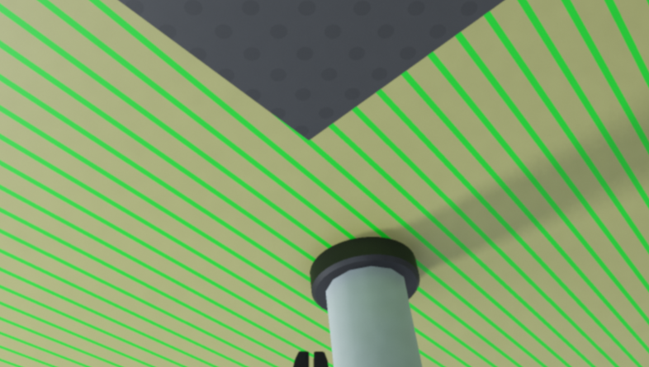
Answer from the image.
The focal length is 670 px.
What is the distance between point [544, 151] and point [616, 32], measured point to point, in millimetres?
101 mm
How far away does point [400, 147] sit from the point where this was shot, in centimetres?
Roughly 46 cm from the viewpoint.
